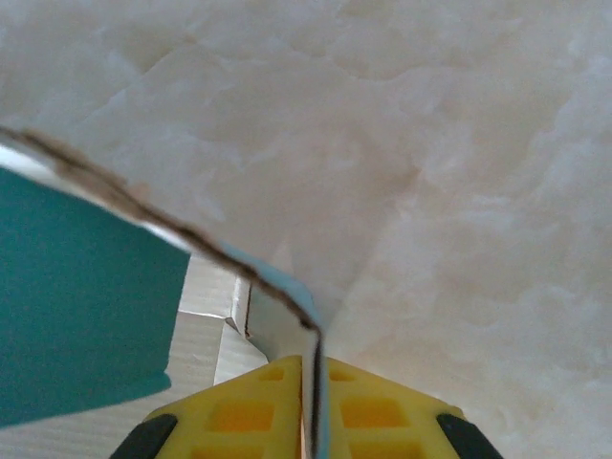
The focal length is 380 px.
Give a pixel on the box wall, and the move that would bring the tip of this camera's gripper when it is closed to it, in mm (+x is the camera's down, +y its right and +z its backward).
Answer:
(287, 296), offset (-9, -8, -61)

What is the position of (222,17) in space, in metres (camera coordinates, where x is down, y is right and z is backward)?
(-0.108, -0.042, -0.187)

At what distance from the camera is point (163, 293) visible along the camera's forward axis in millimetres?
162

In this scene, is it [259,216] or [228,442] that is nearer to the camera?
[228,442]

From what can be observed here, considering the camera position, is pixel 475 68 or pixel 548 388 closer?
pixel 548 388

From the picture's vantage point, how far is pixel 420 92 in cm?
16.0

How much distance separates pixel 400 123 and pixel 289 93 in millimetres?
52

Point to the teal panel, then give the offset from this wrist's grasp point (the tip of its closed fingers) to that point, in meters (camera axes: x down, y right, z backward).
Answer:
[76, 306], offset (-0.005, -0.096, -0.062)

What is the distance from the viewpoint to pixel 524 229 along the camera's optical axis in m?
0.14

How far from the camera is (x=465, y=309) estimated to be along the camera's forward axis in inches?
5.56

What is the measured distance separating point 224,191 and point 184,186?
0.067 feet

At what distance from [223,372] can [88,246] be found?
0.08m

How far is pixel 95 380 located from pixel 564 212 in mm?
199

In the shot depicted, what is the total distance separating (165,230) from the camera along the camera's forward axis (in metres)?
0.17

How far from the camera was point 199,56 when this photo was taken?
0.608 ft

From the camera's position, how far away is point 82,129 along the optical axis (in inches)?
7.55

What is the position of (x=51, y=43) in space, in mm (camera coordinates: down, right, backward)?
(-105, -141, -206)

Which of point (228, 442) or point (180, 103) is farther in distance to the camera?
point (180, 103)

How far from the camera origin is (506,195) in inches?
5.72
